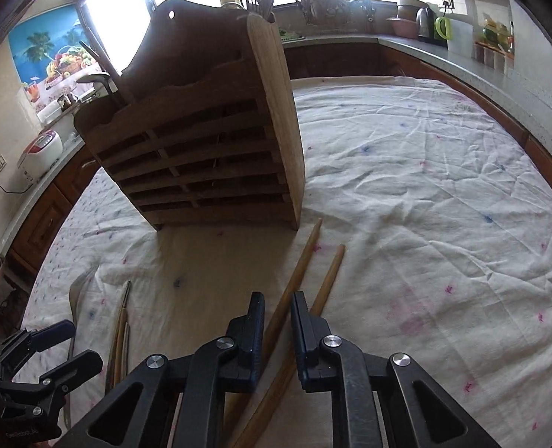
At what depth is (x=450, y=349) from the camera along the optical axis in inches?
3.27

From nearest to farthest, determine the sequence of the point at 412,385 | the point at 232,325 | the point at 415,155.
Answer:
1. the point at 412,385
2. the point at 232,325
3. the point at 415,155

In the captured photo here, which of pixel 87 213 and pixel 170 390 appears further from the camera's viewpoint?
pixel 87 213

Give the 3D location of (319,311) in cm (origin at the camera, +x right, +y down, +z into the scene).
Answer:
(2.5, 4.9, 12.0)

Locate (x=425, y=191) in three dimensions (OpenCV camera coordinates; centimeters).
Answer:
(12.1, -2.8, 15.6)

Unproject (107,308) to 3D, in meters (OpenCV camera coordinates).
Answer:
(-0.149, 0.072, 0.152)

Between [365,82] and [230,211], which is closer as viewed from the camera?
[230,211]

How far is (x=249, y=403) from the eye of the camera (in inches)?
3.63

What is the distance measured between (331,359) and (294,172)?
11.4 centimetres

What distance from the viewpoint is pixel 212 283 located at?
0.148 meters

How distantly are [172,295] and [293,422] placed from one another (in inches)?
4.59

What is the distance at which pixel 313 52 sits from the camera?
847mm

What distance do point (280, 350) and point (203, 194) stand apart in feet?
0.361

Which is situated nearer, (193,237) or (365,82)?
(193,237)

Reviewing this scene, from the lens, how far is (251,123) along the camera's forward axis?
105 mm

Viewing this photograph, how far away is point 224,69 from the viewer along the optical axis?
0.083m

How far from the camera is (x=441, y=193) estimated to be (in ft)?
0.496

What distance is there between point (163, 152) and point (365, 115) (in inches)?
9.65

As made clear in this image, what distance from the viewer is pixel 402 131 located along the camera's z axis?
0.714ft

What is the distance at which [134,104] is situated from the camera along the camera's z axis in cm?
9.8

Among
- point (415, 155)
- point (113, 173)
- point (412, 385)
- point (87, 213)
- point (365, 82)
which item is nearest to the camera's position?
point (412, 385)

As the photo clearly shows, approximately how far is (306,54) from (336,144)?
3.182 feet

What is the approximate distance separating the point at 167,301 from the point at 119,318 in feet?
0.173
